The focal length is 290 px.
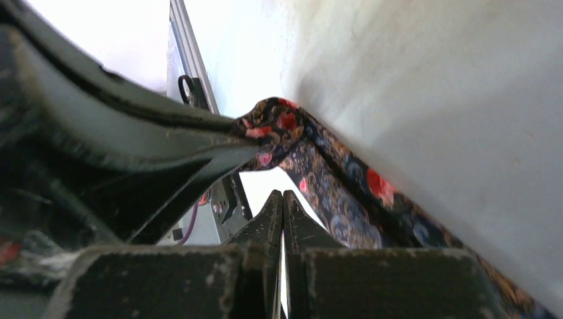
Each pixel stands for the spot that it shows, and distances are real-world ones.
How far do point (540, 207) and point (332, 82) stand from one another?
0.104 meters

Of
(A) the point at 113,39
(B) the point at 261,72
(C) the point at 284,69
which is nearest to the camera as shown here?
(C) the point at 284,69

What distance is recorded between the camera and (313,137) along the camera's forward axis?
171 millimetres

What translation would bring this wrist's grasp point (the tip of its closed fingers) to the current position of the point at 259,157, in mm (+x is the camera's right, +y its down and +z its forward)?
(-13, -19, 18)

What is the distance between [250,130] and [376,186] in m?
0.068

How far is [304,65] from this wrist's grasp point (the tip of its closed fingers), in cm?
8.2

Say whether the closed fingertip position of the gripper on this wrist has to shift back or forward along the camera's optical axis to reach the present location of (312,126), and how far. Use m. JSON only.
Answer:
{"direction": "forward", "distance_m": 0.021}

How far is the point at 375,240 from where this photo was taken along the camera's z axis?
129 mm

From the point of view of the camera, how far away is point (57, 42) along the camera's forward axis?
7.3 centimetres

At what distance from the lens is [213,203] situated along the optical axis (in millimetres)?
389

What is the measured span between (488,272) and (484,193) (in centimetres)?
2.7

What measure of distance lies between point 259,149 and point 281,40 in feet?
0.281

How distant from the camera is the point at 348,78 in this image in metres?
0.144

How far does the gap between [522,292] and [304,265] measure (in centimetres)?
9.0

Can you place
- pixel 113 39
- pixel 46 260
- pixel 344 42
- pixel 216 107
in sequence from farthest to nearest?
pixel 113 39
pixel 216 107
pixel 344 42
pixel 46 260

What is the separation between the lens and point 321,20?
0.157m

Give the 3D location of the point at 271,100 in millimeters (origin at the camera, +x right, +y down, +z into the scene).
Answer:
(-7, -35, 166)

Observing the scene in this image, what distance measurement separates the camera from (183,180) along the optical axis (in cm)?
12.2

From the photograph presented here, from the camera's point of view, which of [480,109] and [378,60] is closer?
[480,109]

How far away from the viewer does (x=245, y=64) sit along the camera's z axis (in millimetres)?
256

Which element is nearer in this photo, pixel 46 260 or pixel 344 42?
pixel 46 260

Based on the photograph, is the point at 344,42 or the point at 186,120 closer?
the point at 186,120

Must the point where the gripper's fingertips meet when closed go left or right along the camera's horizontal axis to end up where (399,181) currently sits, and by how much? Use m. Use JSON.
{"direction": "right", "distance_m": 0.051}

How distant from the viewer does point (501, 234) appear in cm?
9.2

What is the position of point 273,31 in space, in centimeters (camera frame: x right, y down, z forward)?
(-0.8, -9.2, 20.5)

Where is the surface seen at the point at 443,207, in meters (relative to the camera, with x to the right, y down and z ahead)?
(0.061, 0.018, 0.108)

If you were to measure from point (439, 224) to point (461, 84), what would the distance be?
52mm
